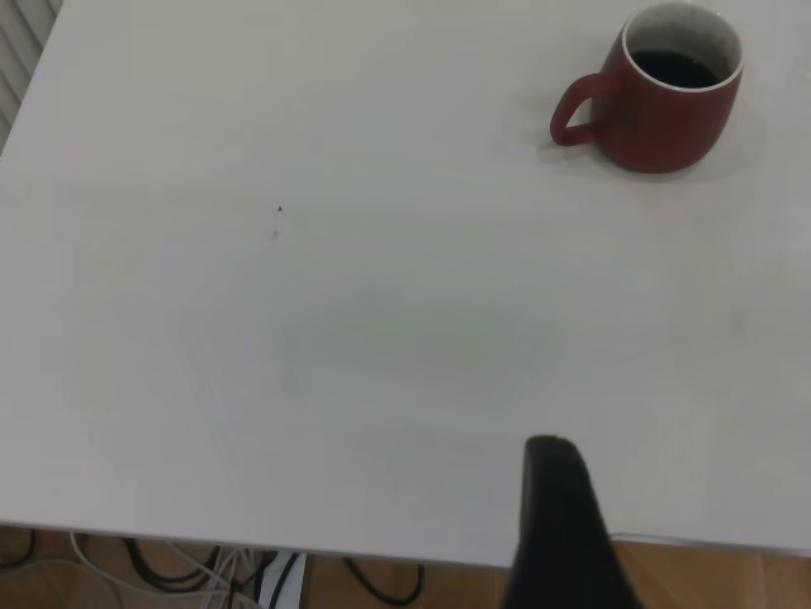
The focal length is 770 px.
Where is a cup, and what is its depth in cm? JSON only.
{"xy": [664, 109], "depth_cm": 50.3}
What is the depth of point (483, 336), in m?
0.52
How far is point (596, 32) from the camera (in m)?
0.63
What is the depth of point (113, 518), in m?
0.48
